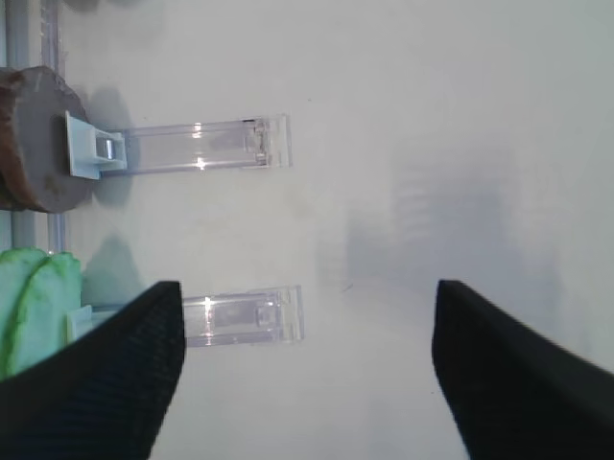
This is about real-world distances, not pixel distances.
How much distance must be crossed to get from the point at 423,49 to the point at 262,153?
0.14 metres

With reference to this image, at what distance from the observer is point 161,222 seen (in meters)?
0.34

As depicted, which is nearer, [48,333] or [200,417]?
[48,333]

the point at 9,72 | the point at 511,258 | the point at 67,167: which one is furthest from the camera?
the point at 511,258

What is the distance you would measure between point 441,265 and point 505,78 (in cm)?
14.1

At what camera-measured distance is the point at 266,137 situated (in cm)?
34.1

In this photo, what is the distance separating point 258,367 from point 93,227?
0.16m

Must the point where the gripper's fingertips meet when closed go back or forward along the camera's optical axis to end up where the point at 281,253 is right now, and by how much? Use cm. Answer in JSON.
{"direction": "forward", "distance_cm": 21.6}

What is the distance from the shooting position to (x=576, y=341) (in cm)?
32.9

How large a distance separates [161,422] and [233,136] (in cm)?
25.8

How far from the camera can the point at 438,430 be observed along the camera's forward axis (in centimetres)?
33.1

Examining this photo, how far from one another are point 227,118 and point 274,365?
18.2cm

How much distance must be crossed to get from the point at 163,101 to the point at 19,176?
0.392ft

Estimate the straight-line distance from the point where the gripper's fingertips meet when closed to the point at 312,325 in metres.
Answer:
0.22

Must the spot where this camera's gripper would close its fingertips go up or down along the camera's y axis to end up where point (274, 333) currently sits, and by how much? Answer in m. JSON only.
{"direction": "down", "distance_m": 0.060}

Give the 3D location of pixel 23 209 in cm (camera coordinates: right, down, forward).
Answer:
(-17.7, -0.4, 29.2)

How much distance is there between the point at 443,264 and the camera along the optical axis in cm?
33.4

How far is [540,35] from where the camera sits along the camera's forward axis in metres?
0.34

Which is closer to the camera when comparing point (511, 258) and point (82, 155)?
point (82, 155)

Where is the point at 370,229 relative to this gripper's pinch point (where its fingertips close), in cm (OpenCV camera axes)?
(4.4, -1.5, 21.5)

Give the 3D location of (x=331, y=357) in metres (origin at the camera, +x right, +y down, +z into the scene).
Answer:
(0.016, 0.102, 0.336)

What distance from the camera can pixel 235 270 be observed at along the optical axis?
1.114 ft

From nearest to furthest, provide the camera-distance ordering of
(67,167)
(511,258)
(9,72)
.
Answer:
(9,72)
(67,167)
(511,258)

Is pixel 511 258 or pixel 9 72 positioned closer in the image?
pixel 9 72

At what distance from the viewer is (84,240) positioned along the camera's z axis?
34.5cm

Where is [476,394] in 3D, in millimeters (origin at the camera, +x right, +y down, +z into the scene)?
(34, 37, 97)

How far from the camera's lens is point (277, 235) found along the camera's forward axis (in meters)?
0.34
